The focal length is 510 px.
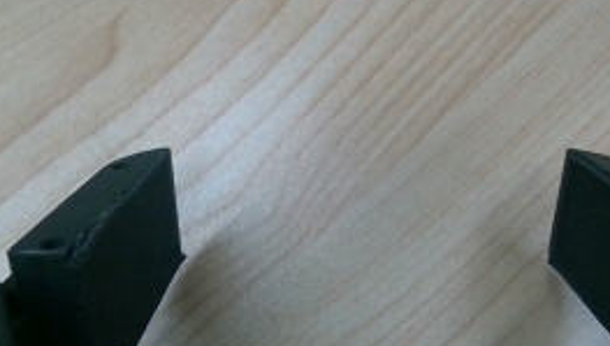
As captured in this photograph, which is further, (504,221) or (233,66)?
(233,66)

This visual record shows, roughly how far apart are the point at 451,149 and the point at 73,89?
10.0cm

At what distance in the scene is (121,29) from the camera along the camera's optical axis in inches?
5.70

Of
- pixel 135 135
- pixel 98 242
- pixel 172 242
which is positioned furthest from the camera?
pixel 135 135

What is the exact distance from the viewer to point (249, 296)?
0.110m

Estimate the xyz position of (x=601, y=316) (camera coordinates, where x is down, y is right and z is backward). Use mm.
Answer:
(24, 49, -81)

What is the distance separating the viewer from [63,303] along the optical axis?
6.4 centimetres

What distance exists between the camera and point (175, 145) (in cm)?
12.7

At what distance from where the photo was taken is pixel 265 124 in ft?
0.421

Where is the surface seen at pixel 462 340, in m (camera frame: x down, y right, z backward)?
(0.035, 0.033, -0.103)

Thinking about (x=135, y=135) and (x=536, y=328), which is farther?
(x=135, y=135)

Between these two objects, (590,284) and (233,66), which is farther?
(233,66)

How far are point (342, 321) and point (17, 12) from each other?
0.129 metres

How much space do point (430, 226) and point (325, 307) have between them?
3.0cm

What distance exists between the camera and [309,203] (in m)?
0.118

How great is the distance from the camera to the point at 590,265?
0.083m

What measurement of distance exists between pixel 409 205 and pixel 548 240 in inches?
1.26

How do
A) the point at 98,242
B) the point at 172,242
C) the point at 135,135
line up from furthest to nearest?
the point at 135,135, the point at 172,242, the point at 98,242

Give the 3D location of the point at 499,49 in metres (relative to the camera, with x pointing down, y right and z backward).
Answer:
(-0.033, 0.053, -0.134)

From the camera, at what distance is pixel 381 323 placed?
10.5 centimetres

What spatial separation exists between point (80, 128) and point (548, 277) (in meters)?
0.118

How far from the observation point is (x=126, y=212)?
76 millimetres

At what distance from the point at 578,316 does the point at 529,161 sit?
37mm
